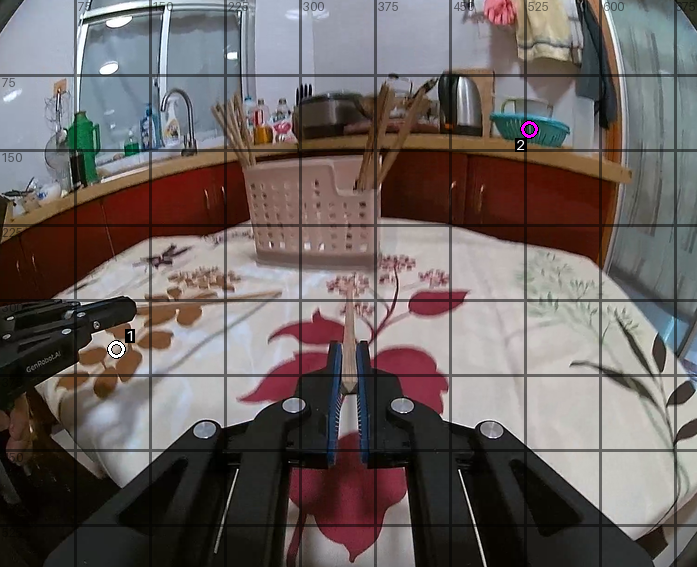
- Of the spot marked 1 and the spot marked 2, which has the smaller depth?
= spot marked 1
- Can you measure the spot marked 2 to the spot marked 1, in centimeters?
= 109.7
